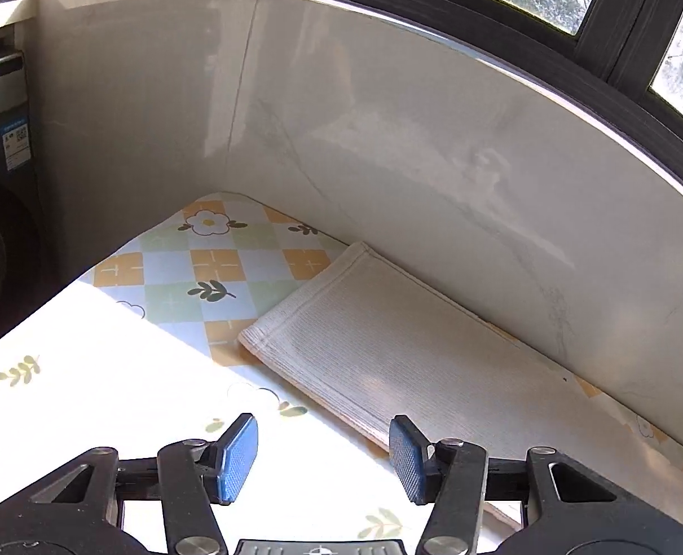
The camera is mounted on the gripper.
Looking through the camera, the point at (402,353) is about 16 in away.
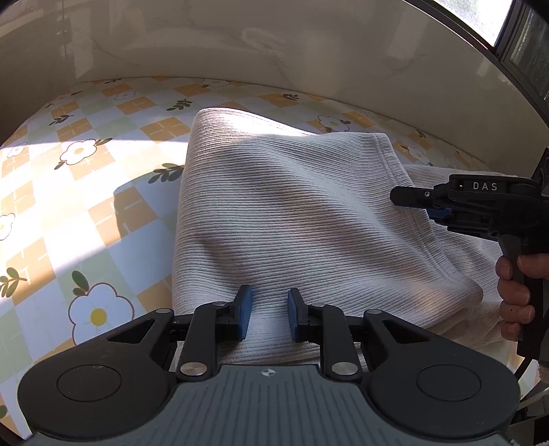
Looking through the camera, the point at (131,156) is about 11 in away.
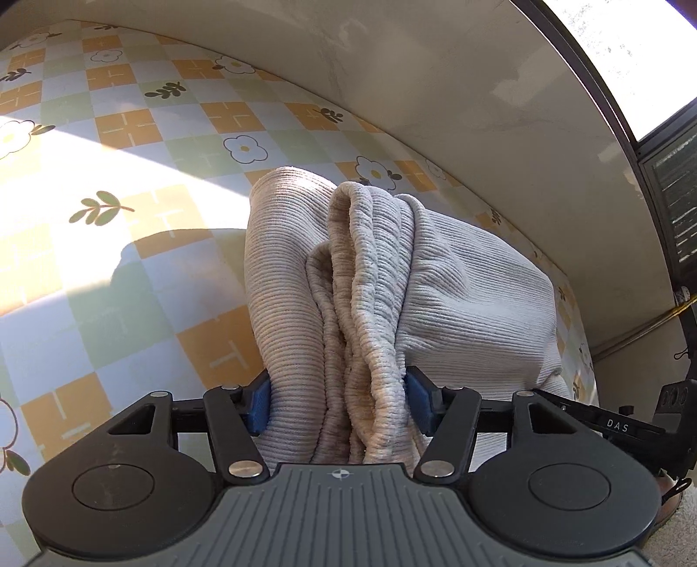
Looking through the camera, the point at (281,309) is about 5 in away.
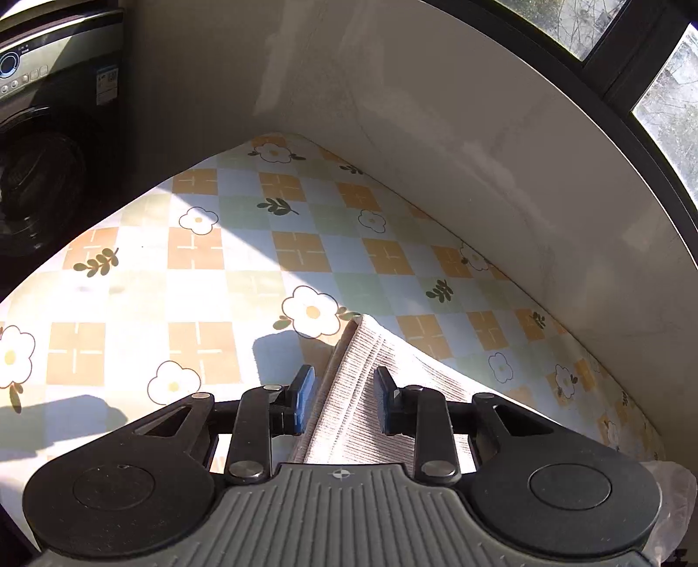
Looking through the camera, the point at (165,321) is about 8 in away.
